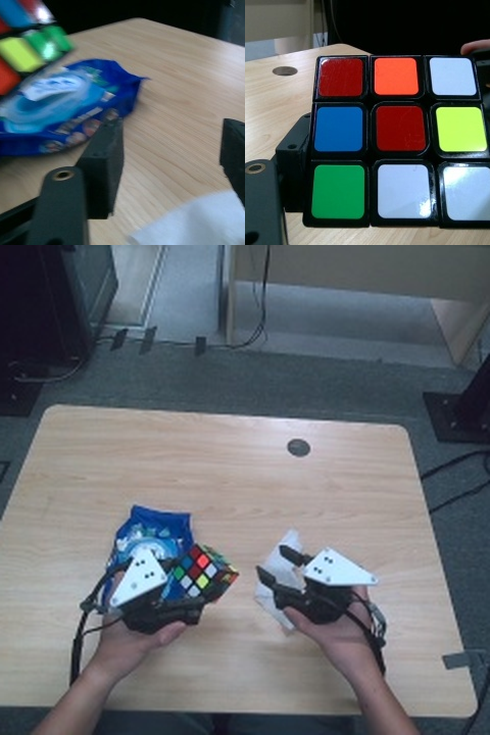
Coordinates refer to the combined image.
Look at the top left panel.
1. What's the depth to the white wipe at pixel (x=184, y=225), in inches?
Roughly 6.7 inches.
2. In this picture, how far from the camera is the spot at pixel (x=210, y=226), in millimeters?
About 166 millimeters.
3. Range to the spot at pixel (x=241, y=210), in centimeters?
Looks like 17.1 centimeters.
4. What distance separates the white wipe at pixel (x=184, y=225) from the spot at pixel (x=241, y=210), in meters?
approx 0.050 meters
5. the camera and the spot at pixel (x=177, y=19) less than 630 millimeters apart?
No
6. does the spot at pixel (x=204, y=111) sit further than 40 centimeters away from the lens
No
